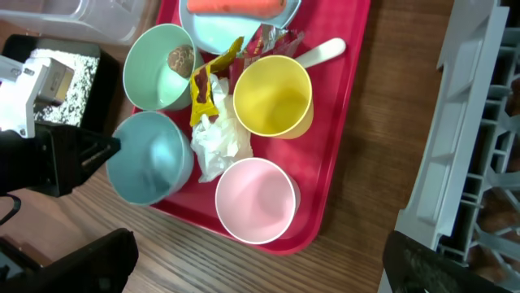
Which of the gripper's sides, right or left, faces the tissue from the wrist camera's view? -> left
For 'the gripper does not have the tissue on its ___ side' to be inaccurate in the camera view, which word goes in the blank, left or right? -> left
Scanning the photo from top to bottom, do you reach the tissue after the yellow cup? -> yes
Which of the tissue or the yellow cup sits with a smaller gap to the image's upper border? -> the yellow cup
